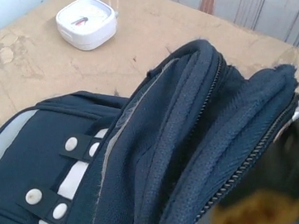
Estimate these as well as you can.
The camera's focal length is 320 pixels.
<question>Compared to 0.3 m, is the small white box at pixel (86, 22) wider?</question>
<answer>no</answer>
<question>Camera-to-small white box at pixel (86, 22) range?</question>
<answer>about 0.564 m</answer>
